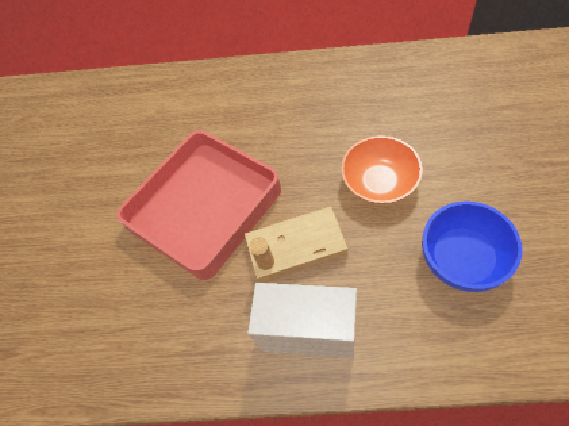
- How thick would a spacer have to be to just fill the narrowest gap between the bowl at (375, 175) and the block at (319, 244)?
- 35 mm
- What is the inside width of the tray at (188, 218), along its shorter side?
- 153 mm
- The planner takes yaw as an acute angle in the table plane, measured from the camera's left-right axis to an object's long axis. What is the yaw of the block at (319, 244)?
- 16°
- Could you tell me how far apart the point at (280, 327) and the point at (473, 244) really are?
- 287 mm
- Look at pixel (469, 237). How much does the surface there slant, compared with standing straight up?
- 89°
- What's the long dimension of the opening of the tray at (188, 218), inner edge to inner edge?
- 171 mm
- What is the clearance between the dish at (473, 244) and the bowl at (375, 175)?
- 45 mm
